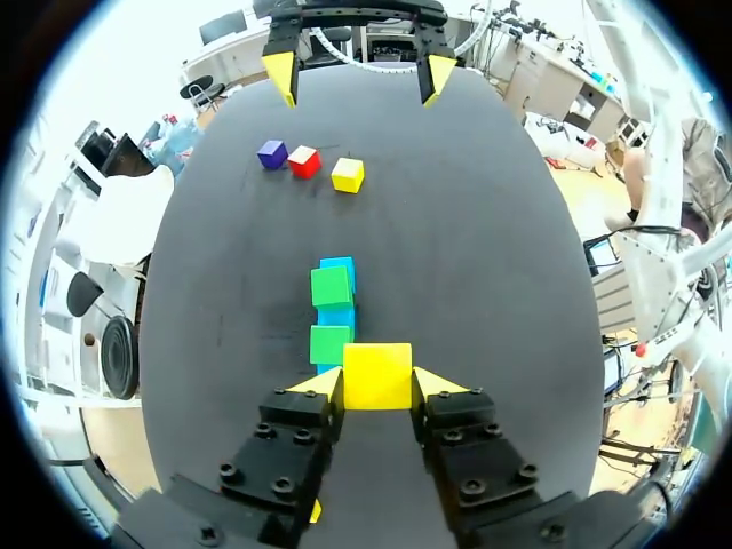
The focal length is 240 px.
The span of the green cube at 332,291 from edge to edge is 3.2cm.
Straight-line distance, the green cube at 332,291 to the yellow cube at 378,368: 9.4cm.
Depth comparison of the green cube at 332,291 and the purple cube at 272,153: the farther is the purple cube.
